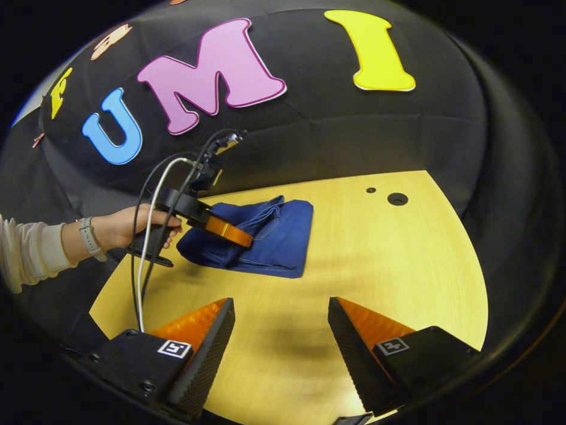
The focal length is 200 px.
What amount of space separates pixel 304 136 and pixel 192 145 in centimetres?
34.7

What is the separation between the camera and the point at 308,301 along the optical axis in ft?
1.03

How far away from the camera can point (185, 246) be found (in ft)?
1.50

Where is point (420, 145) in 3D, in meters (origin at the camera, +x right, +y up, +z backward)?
(0.405, 0.224, -0.425)

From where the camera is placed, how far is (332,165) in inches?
21.97

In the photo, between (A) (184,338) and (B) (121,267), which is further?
(B) (121,267)

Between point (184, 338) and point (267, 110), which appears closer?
point (184, 338)

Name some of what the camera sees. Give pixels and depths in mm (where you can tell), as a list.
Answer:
- cable (138, 281)
- jeans (273, 240): 429 mm

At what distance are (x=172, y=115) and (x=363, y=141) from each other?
1.839 ft

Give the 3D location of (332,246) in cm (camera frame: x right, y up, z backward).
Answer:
(10.7, -8.2, -39.9)

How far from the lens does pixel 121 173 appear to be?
620 millimetres

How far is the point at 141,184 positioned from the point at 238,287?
69.8 centimetres

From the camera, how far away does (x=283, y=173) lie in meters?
0.61

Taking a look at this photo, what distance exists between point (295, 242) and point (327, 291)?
0.14m

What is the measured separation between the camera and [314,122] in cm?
44.7

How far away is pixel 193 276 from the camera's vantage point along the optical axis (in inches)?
17.19

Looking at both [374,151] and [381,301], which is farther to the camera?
[374,151]

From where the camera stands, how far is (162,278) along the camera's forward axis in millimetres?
455
